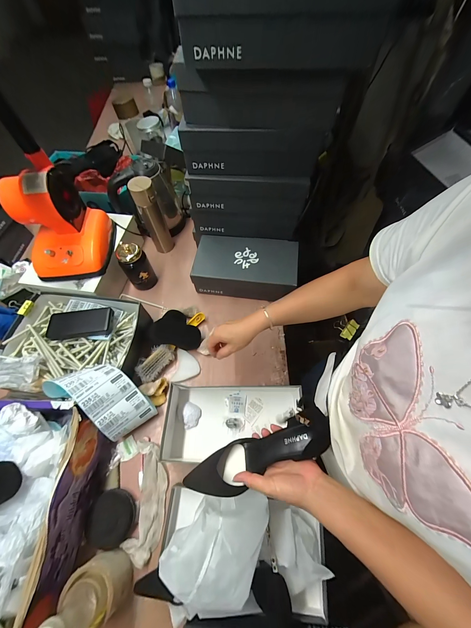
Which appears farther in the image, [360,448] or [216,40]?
[216,40]

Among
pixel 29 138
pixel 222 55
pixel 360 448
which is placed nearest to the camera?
pixel 360 448

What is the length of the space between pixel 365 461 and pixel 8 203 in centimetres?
83.0

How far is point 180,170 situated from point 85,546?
1057 mm

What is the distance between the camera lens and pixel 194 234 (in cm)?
74.0

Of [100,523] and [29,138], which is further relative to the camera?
[29,138]

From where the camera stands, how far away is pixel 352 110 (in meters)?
0.56

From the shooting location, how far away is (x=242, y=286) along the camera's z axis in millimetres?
670

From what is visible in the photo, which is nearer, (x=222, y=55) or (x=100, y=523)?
(x=222, y=55)

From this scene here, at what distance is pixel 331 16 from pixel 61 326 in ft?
2.62

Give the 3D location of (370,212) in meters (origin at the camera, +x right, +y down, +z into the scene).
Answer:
(0.442, -0.333, 0.773)

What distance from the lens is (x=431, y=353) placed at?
20.8 cm

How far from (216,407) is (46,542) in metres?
0.36

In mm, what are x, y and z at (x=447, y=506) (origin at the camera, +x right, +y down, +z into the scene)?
(165, 149, 183)

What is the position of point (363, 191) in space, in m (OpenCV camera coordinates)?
(0.397, -0.381, 0.734)

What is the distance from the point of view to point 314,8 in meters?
0.32

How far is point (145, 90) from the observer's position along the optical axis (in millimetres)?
1132

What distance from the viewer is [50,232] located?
0.60 metres

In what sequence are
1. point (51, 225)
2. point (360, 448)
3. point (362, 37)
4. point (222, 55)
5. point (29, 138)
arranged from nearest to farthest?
point (360, 448)
point (222, 55)
point (362, 37)
point (29, 138)
point (51, 225)

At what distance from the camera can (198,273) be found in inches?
25.86

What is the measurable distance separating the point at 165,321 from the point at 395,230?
0.51 m

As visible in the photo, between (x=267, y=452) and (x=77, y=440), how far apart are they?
1.237ft

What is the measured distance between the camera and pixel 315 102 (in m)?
0.44
